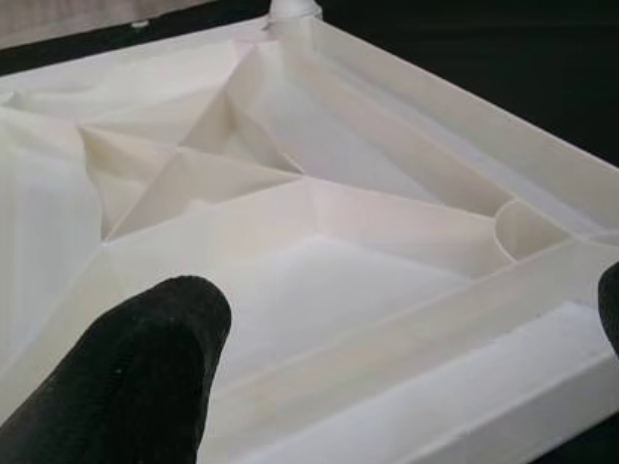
ok so point (606,309) and point (331,57), which one is further away from the camera in this shot
A: point (331,57) B: point (606,309)
A
ok so point (67,405) and point (133,12), which one is further away from the camera in this shot
A: point (67,405) B: point (133,12)
B
ok so point (23,17) and point (146,427), which one is further away from the camera in this shot
A: point (23,17) B: point (146,427)
A
Now find how far point (133,12) is from point (146,427).
A: 1.286 m B: 0.789 m C: 0.484 m
A
